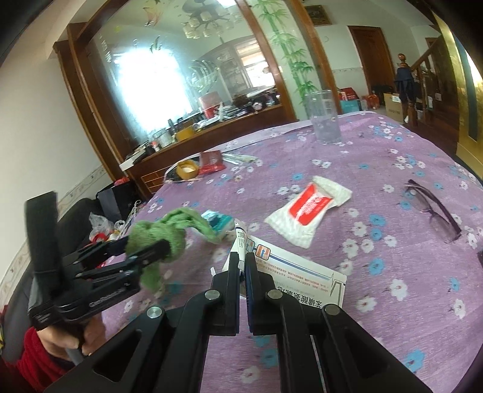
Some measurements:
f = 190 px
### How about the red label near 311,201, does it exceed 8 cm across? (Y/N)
N.

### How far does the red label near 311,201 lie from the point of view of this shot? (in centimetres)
Around 25.4 cm.

